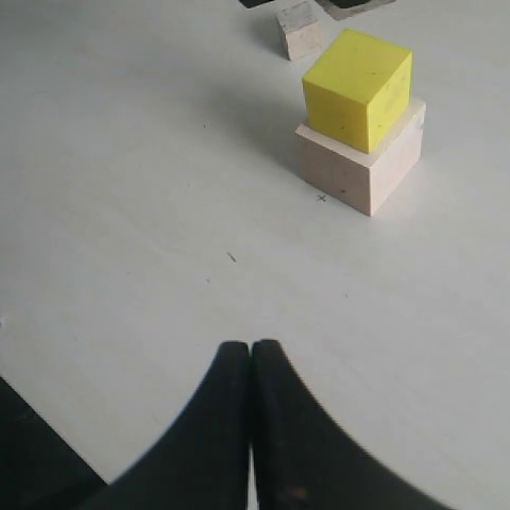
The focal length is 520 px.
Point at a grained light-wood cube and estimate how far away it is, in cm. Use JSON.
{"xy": [353, 175], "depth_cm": 45.5}
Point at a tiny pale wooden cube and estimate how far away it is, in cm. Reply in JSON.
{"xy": [299, 23], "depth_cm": 58.8}
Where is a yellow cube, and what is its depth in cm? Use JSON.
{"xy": [357, 87], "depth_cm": 39.0}
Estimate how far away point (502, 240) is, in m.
0.457
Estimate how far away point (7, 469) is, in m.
0.505
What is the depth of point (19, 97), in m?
0.689
